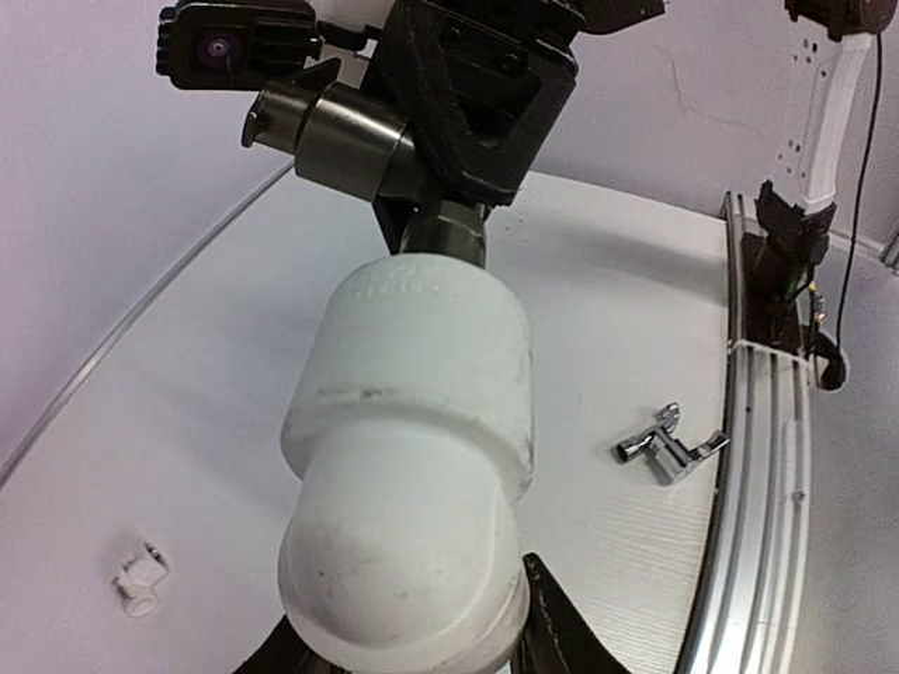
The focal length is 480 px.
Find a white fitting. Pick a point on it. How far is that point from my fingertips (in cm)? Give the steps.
Where the fingertips would meet: pixel (438, 570), depth ≈ 9.4 cm
White fitting: pixel (408, 435), depth ≈ 6.3 cm
Ahead = object depth − fingertip depth = 6.3 − 9.4 = -3.1 cm
Right of the fingertips ≈ -0.4 cm
Down from the fingertips ≈ -3.8 cm
Total distance = √(ahead² + right² + down²) = √((-3.1)² + (-0.4)² + (-3.8)²) = 4.9 cm
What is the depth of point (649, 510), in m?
0.36
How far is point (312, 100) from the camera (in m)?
0.11
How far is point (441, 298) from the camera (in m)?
0.07
